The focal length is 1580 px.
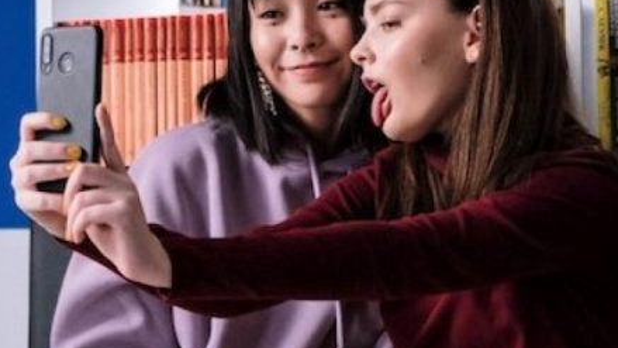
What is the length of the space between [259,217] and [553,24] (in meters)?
0.47

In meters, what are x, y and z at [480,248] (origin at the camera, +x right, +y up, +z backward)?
(0.16, -0.07, -1.43)

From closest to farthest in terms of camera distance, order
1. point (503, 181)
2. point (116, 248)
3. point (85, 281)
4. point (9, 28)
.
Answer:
point (116, 248)
point (503, 181)
point (85, 281)
point (9, 28)

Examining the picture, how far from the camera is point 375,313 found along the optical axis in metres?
1.85

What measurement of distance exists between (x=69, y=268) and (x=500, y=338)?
626 mm

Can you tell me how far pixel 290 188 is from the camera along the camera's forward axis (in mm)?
1929

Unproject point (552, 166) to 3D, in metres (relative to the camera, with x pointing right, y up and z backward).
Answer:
(0.24, 0.01, -1.55)

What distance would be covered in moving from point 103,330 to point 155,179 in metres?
0.19

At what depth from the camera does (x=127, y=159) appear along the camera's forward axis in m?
2.46

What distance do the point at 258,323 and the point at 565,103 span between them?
0.45 meters

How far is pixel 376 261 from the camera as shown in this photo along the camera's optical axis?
1385mm

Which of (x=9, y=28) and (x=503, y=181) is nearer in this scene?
(x=503, y=181)

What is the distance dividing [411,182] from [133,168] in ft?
1.45

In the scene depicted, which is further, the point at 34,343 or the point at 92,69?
the point at 34,343

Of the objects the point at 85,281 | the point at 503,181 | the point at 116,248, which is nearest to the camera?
the point at 116,248

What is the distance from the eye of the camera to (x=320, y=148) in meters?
1.97

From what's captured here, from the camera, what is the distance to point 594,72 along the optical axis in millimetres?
2123

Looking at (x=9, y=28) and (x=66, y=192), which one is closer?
(x=66, y=192)

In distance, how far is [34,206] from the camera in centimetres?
137

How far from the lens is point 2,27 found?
3243 mm

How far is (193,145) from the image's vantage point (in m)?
1.95

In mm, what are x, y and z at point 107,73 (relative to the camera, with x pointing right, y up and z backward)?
(-307, 153, -2436)

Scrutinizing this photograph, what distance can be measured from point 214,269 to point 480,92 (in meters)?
0.42
